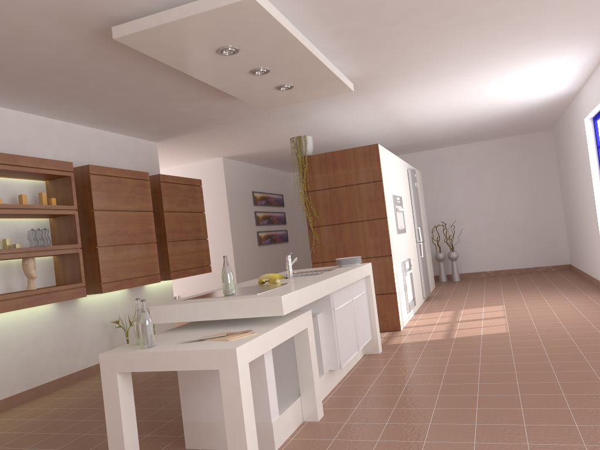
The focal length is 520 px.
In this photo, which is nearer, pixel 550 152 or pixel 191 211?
pixel 191 211

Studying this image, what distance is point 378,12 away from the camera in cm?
341

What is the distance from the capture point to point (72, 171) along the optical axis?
4.62m

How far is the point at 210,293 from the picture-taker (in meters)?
3.28

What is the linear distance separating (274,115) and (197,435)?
3835 mm

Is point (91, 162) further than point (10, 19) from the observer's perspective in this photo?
Yes

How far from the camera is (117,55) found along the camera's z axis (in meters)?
3.62

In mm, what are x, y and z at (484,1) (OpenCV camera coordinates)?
(1223, -1478, 3437)

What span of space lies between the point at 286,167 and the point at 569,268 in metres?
5.39

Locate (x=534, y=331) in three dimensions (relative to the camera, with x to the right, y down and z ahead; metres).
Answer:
(2.13, 0.97, 4.71)

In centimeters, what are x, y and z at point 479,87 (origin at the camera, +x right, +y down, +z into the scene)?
(195, -150, 566)

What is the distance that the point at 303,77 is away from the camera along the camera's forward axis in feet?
13.6

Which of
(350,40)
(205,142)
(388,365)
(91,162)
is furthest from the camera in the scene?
(205,142)

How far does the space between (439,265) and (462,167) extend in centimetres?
189

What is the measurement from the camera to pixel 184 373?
2872 mm

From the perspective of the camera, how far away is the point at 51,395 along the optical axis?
14.6ft

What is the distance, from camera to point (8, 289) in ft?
13.8

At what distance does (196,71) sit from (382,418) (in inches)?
103

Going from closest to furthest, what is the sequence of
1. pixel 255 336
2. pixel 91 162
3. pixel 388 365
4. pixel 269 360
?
pixel 255 336 → pixel 269 360 → pixel 388 365 → pixel 91 162

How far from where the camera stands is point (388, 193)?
227 inches

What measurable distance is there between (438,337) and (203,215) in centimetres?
327

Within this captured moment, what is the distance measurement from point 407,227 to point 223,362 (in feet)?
16.0

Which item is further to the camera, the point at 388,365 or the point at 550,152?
the point at 550,152
